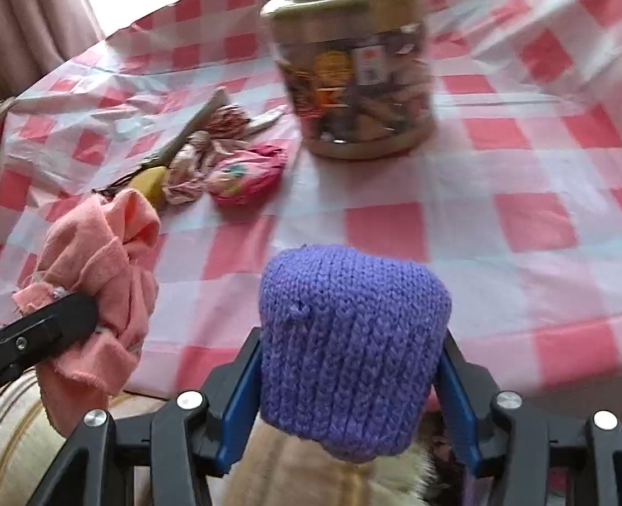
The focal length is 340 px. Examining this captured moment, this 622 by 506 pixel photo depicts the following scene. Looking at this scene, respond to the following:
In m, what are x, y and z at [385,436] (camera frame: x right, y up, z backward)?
(0.021, -0.054, -0.089)

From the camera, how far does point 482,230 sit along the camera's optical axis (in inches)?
8.40

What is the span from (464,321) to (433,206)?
0.093 metres

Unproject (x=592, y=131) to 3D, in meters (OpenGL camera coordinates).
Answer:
(0.273, 0.122, -0.237)

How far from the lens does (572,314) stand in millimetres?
159

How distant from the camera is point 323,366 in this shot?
0.307 feet

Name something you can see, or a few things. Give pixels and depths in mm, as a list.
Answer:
- tall gold-lidded jar (354, 67): 217 mm
- red-checked tablecloth (541, 212): 207 mm

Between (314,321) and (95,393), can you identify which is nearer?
(314,321)

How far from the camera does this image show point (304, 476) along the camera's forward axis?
0.135 metres

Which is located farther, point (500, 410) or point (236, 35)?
point (236, 35)

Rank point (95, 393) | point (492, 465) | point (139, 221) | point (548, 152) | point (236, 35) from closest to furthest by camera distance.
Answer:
point (492, 465) < point (95, 393) < point (139, 221) < point (548, 152) < point (236, 35)

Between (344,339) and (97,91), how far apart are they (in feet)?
2.042

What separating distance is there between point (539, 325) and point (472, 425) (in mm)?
135

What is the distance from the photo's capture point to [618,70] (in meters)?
0.191

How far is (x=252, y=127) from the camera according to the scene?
36.0cm

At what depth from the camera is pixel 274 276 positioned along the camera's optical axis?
10.5 centimetres

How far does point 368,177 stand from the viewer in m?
0.273

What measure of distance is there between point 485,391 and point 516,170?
0.739 feet
